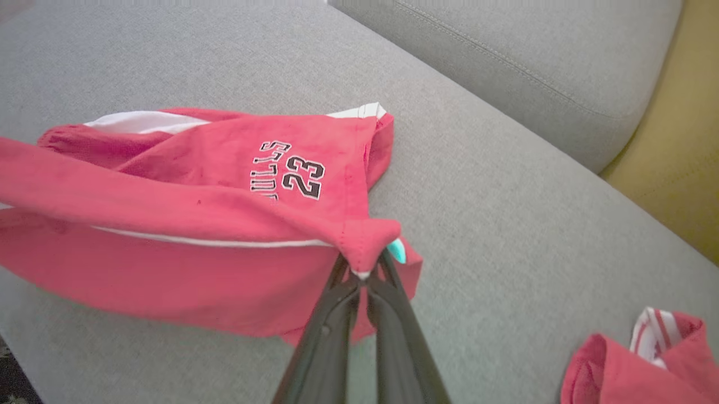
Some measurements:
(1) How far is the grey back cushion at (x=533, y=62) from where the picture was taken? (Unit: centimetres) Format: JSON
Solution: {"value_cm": 39.0}
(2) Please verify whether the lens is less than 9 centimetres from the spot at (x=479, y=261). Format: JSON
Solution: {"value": false}
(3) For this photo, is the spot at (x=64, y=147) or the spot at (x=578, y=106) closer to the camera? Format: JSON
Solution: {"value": "spot at (x=64, y=147)"}
